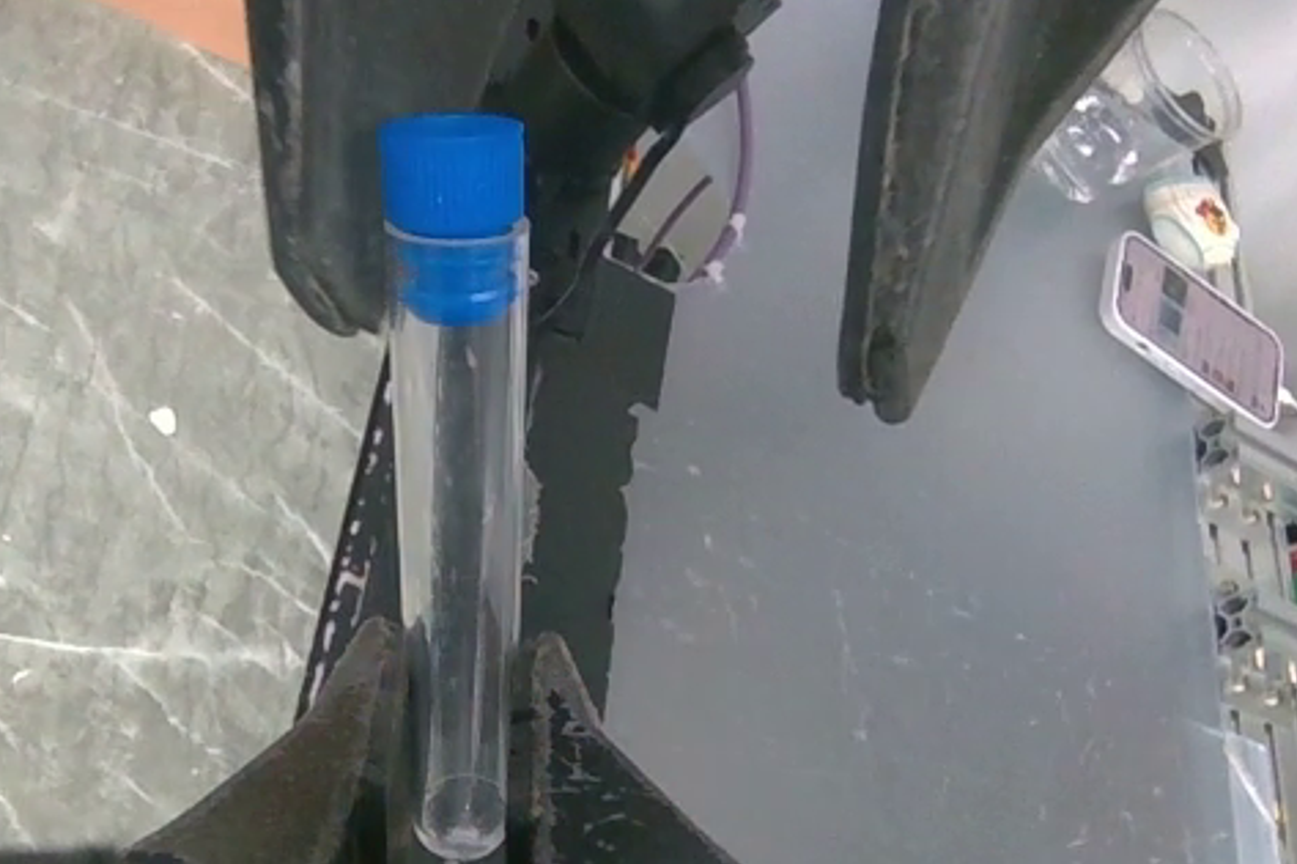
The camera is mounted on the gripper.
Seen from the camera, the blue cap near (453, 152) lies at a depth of 10 centimetres.
